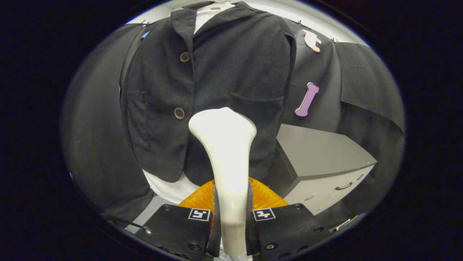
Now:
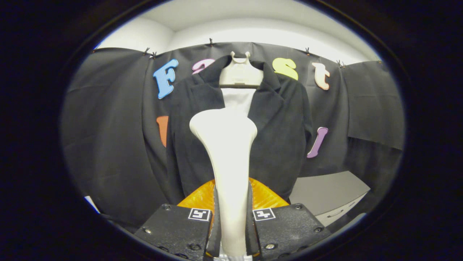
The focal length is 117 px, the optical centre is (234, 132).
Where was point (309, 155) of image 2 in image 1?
[297, 112]
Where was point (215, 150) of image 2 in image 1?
moved
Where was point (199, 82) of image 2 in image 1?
[179, 12]
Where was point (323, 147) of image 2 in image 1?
[314, 108]
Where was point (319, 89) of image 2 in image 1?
[309, 49]
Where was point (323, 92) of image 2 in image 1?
[313, 53]
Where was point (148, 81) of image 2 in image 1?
[136, 42]
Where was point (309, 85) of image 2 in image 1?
[299, 44]
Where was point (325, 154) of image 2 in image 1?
[315, 116]
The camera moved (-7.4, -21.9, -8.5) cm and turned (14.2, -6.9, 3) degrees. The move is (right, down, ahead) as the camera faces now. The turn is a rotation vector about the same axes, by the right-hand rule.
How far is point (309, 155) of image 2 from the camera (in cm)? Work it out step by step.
Same point in image 1: (297, 112)
Lens distortion: too large to triangulate
Depth ~ 80.9 cm
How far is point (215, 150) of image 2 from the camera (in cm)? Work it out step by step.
Same point in image 1: it moved, so can't triangulate
Depth ~ 12.6 cm
